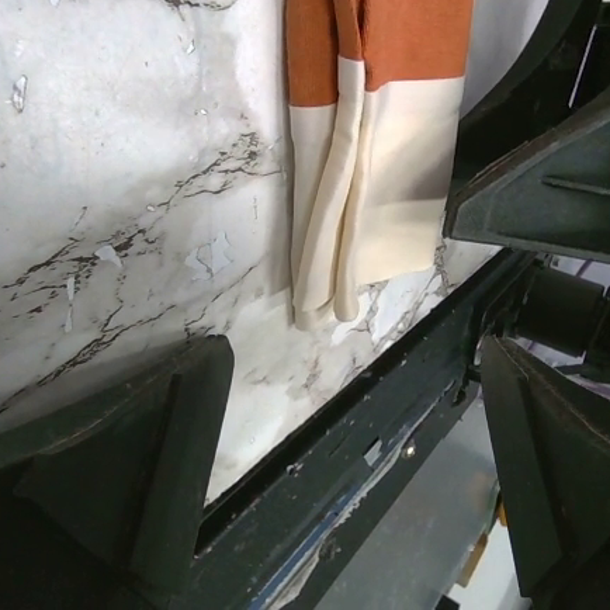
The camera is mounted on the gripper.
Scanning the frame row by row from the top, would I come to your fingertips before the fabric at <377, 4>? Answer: No.
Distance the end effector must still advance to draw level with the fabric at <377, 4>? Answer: The fabric at <377, 4> is 5.7cm ahead.
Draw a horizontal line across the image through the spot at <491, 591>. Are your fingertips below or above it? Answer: In the image, the fingertips are above the spot at <491, 591>.
